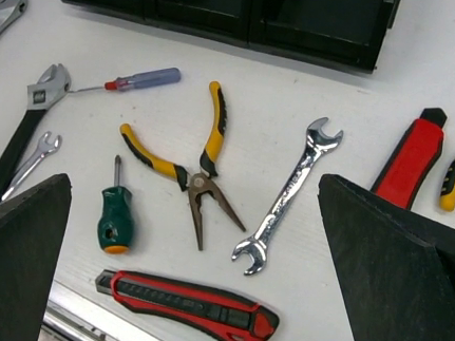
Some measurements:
fingertip-to-black plastic tray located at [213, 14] distance ... 0.295 m
